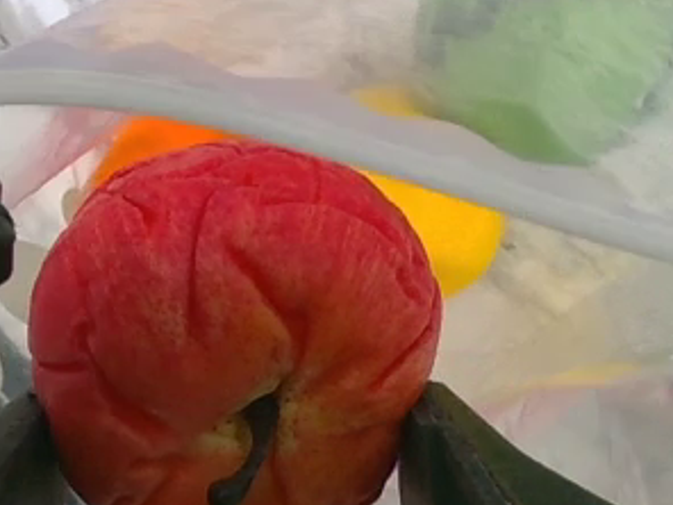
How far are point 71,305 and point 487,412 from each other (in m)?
0.233

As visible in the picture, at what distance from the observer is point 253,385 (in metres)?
0.118

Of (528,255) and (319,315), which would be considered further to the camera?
(528,255)

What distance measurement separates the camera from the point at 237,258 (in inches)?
4.49

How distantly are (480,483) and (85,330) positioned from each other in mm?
55

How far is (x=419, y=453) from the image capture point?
0.411 feet

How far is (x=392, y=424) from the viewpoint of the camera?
128 millimetres

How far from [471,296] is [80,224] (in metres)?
0.222

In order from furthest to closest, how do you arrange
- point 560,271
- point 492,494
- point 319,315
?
point 560,271 > point 319,315 > point 492,494

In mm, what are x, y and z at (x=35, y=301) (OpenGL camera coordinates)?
(-42, -7, -121)

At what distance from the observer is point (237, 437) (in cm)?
12.3

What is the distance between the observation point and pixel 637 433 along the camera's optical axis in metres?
0.313

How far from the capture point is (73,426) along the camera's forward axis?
0.400 ft

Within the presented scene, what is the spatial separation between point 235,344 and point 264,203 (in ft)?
0.061

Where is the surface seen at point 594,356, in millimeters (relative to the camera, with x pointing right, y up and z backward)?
(90, -36, -315)

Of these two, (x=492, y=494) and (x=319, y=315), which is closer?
(x=492, y=494)

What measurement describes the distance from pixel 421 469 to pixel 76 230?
0.058 metres

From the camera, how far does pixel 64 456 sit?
0.125 m

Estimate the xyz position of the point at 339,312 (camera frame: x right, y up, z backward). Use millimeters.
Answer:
(0, -8, -117)

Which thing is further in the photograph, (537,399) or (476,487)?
(537,399)

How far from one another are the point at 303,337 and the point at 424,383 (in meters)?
0.023

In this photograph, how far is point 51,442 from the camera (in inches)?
4.87

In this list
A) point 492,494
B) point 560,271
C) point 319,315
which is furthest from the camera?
point 560,271
